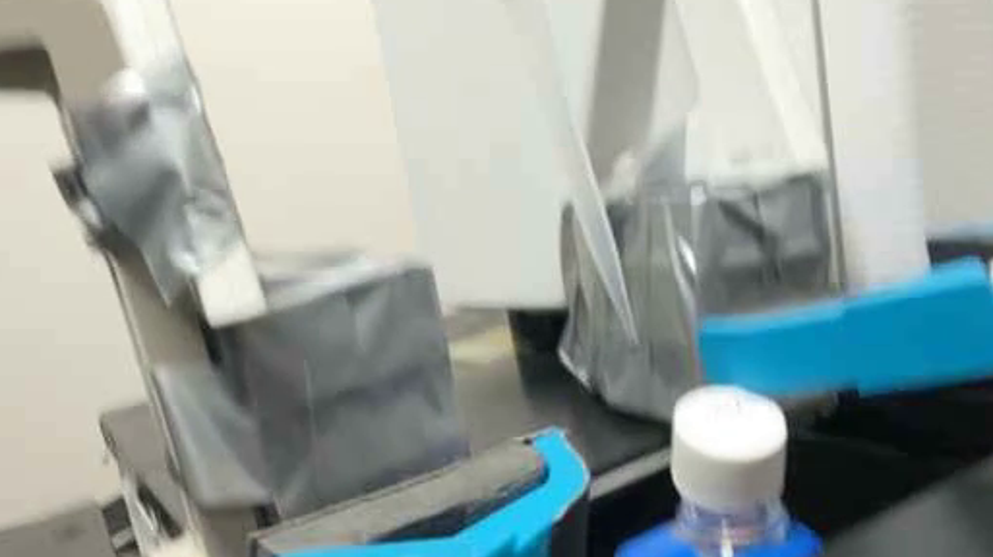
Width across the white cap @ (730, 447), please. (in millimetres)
Approximately 38 millimetres.
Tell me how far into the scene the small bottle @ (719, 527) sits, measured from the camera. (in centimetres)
Approximately 30.6 centimetres.
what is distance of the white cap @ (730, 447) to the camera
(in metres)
Approximately 0.286 metres.
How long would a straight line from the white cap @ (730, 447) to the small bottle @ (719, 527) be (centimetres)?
Approximately 3.7 centimetres.
